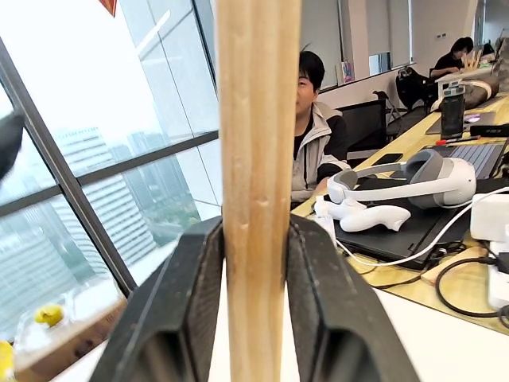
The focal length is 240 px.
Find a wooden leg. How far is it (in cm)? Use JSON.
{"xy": [257, 29], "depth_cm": 6.8}
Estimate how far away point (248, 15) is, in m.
0.066
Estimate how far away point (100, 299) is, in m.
1.243
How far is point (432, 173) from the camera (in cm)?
50.1
